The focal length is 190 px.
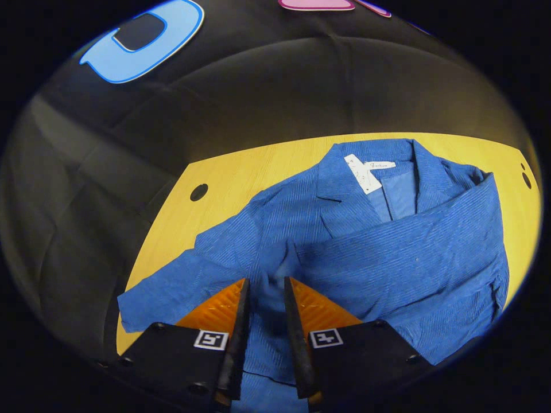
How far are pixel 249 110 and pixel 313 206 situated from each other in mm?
248

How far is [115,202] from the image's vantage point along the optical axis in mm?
447

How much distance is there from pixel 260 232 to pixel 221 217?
0.322 feet

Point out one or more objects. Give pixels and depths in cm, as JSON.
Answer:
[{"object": "yellow table", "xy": [241, 171], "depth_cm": 39.2}]

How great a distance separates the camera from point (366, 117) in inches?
11.37

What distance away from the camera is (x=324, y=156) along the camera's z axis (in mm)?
325

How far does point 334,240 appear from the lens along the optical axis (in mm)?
219

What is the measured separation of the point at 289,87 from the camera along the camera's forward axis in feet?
0.85

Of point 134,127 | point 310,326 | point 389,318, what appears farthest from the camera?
point 134,127

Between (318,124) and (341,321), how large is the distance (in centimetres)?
37.2

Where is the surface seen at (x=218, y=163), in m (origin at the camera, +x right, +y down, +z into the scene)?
(-0.147, -0.130, 0.454)

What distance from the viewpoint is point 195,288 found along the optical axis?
0.24 m

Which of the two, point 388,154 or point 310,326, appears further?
point 388,154

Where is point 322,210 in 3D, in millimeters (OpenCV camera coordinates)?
(67, 6, 257)

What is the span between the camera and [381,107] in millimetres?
255

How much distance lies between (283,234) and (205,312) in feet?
0.59

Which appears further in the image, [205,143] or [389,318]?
[205,143]

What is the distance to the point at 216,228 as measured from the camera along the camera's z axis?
0.30m
